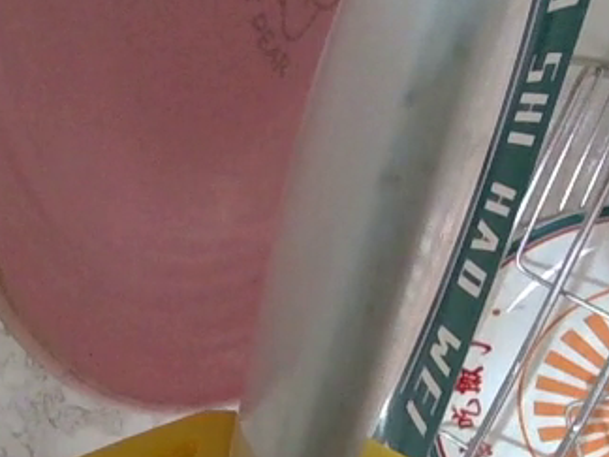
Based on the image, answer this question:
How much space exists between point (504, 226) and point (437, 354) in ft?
0.120

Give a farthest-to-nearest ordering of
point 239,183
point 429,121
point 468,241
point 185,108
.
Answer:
point 468,241
point 239,183
point 185,108
point 429,121

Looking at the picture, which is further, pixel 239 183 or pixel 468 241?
pixel 468 241

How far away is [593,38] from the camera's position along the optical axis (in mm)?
332

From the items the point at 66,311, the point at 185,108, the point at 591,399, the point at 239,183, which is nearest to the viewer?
the point at 66,311

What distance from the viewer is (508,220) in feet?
0.626

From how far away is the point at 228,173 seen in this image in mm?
160

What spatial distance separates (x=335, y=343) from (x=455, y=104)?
18 millimetres

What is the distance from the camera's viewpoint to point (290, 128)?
172 millimetres

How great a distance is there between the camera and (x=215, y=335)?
156mm

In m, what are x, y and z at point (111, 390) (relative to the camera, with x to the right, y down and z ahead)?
(-0.032, 0.027, 0.120)

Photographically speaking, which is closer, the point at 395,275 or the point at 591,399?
the point at 395,275

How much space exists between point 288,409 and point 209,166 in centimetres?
10.4

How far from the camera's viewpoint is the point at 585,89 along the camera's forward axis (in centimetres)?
28.2

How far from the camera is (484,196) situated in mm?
190

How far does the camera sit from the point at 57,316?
0.108 metres

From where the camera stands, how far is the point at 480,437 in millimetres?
322

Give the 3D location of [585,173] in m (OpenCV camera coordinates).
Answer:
(0.105, -0.021, 0.285)

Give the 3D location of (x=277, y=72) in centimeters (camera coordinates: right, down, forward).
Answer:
(-0.6, -3.4, 15.8)

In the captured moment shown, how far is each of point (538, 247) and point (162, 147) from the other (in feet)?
0.648

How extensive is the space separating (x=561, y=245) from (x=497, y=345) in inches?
2.06
